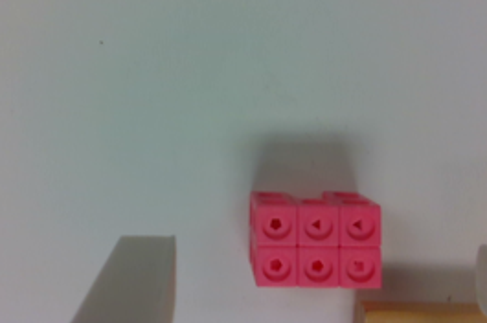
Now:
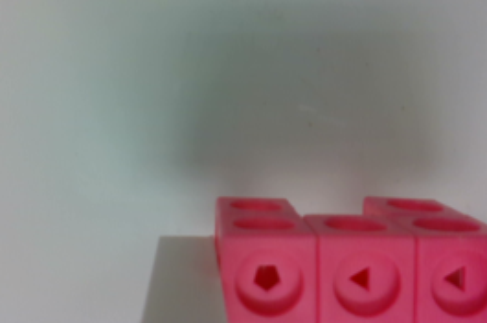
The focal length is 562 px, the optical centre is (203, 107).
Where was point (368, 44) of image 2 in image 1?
[344, 116]
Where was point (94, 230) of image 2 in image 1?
[183, 224]
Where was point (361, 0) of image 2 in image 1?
[340, 91]
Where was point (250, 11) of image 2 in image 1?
[275, 97]
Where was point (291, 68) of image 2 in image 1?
[299, 130]
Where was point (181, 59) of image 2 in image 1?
[235, 125]
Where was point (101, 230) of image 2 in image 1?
[188, 224]
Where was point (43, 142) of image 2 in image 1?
[154, 172]
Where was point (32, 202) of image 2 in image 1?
[147, 208]
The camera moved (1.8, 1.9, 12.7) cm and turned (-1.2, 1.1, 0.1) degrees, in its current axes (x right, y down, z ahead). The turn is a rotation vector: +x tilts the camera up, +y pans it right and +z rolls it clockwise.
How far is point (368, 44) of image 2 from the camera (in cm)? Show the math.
Match in image 1: (344, 116)
Lens distortion: small
Without the rotation = (344, 116) rotated by (1.2, -1.1, -0.1) degrees = (333, 104)
Shift in y = 104 − 44 = 60 px
Pixels from centre = 104 − 107 = -3 px
Depth = (focal length × move down − pixels from centre × move ahead) / shift = (562 × 1.9 − (-3) × 12.7) / 60 = (1067.8 − (-38.1)) / 60 = 1105.9 / 60 = 18.4 cm
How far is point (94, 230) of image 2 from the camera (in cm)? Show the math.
Match in image 1: (183, 224)
Lens distortion: small
Without the rotation = (183, 224) rotated by (1.2, -1.1, -0.1) degrees = (172, 212)
Shift in x = 172 − 94 = 78 px
Pixels from centre = 172 − 203 = -31 px
Depth = (focal length × move right − pixels from centre × move ahead) / shift = (562 × 1.8 − (-31) × 12.7) / 78 = (1011.6 − (-393.7)) / 78 = 1405.3 / 78 = 18.0 cm
